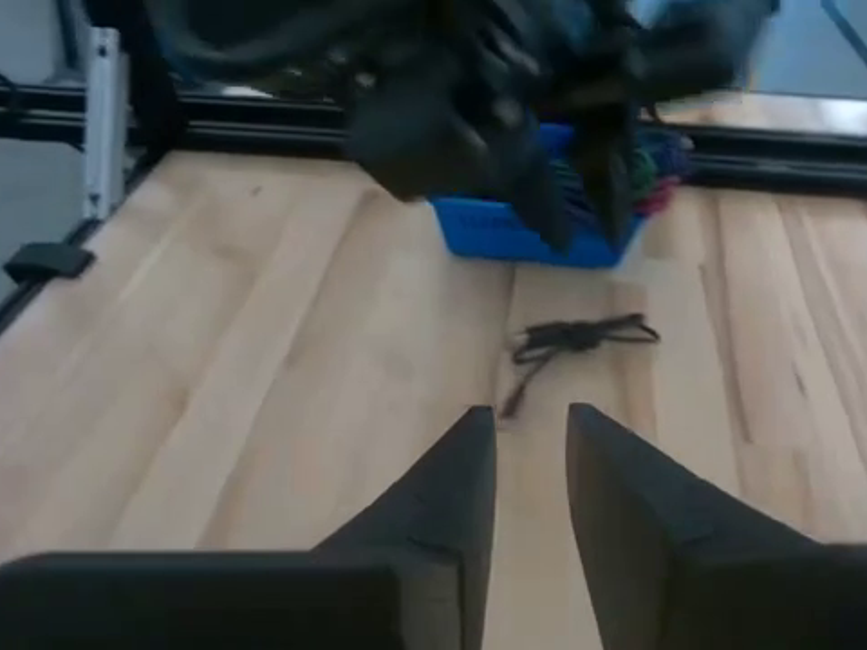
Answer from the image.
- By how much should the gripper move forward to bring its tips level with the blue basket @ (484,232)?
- I'd say 31.4 cm.
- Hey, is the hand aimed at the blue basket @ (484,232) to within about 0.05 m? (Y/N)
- Y.
